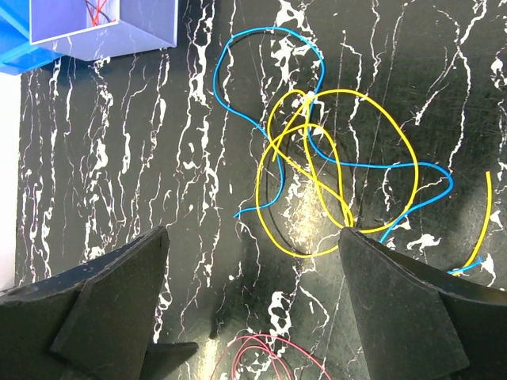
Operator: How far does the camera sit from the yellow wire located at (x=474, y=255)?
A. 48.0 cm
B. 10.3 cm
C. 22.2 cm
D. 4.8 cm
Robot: C
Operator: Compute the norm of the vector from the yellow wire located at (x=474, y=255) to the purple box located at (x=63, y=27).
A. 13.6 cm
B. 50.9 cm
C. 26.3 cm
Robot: B
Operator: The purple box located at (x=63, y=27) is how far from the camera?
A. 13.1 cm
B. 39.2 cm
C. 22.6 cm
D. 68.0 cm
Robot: B
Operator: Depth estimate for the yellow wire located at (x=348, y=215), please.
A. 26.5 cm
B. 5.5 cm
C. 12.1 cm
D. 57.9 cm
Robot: A
